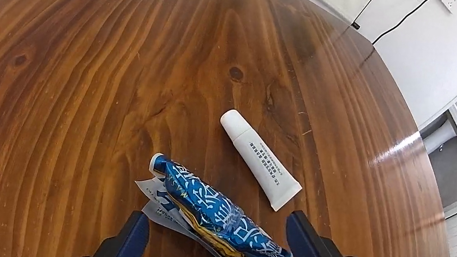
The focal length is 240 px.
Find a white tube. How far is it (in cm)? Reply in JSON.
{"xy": [279, 186], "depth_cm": 16.6}
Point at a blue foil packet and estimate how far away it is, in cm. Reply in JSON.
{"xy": [210, 212], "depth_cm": 11.1}
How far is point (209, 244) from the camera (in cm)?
11.8
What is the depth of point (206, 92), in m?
0.200
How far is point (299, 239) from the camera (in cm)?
9.7
